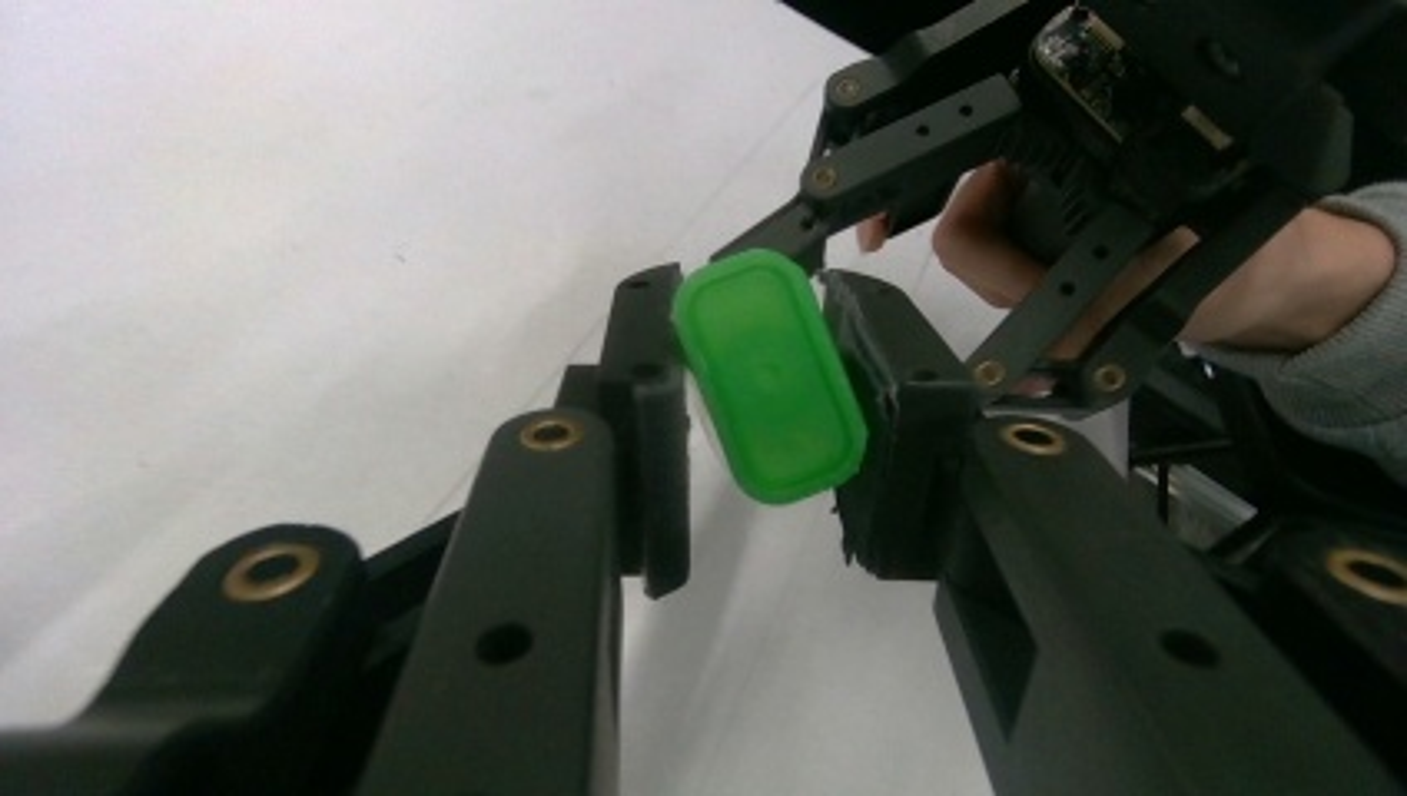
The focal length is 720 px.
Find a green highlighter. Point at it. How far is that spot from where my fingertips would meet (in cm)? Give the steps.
Where the fingertips would meet: at (735, 367), depth ≈ 10.8 cm
Green highlighter: at (748, 326), depth ≈ 8.9 cm
Ahead = object depth - fingertip depth = 8.9 - 10.8 = -1.9 cm
Right of the fingertips ≈ 0.1 cm
Down from the fingertips ≈ -0.4 cm
Straight-line distance = sqrt(ahead^2 + right^2 + down^2) = sqrt((-1.9)^2 + 0.1^2 + (-0.4)^2) = 1.9 cm
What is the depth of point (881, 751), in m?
0.19
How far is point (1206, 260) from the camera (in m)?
0.14
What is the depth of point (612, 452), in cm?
7.8
